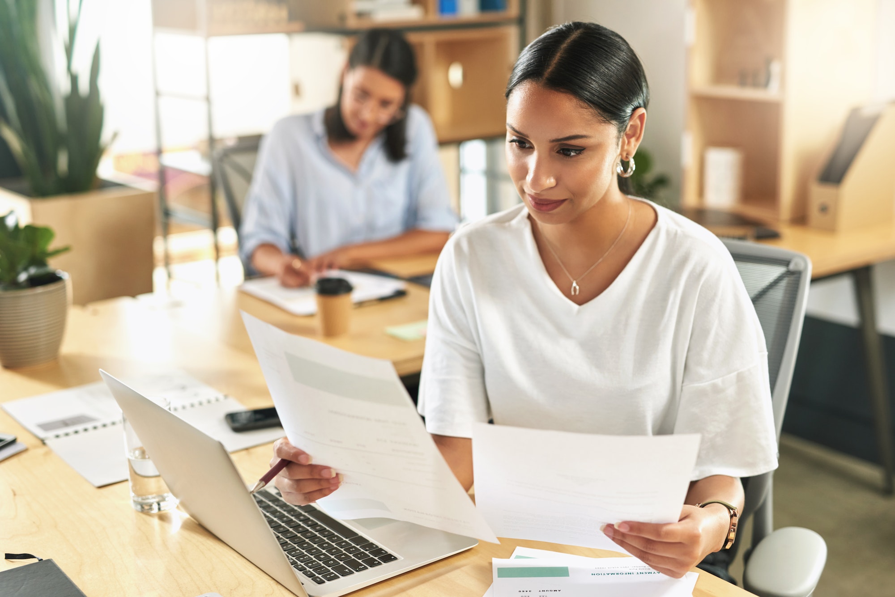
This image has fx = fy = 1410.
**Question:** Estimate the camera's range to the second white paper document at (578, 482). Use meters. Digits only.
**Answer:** 1.28

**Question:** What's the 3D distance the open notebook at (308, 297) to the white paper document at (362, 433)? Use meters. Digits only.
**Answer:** 1.00

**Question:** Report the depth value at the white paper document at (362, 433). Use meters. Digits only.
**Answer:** 1.33

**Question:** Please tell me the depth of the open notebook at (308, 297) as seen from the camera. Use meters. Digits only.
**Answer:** 2.32

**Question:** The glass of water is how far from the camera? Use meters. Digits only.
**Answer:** 1.54

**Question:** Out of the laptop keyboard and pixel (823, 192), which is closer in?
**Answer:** laptop keyboard

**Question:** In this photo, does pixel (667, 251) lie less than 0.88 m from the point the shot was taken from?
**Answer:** no

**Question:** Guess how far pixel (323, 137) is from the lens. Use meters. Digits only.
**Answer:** 2.74

